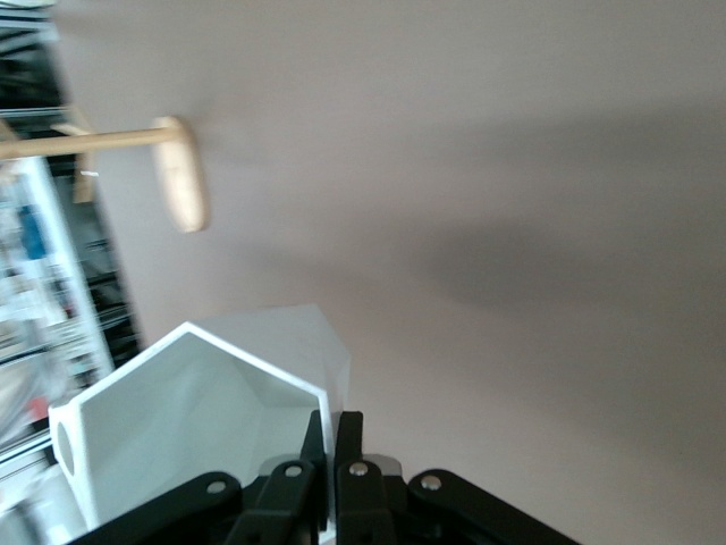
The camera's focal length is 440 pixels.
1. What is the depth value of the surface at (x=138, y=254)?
1248 mm
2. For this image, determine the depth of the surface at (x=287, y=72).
527 mm
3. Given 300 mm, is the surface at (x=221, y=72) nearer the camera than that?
no
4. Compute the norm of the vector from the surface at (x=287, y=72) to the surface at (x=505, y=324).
385 mm
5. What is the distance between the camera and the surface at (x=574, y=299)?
352 mm
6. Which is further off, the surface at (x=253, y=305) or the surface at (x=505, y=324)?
the surface at (x=253, y=305)
